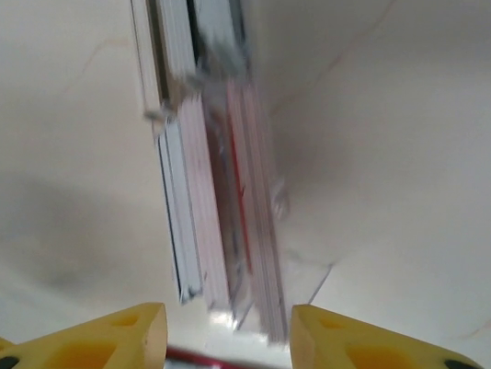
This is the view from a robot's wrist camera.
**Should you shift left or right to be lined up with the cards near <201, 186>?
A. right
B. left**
B.

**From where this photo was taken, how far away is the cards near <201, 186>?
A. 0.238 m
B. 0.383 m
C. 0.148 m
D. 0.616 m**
C.

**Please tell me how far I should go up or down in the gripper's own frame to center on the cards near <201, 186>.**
Up: 0.007 m.

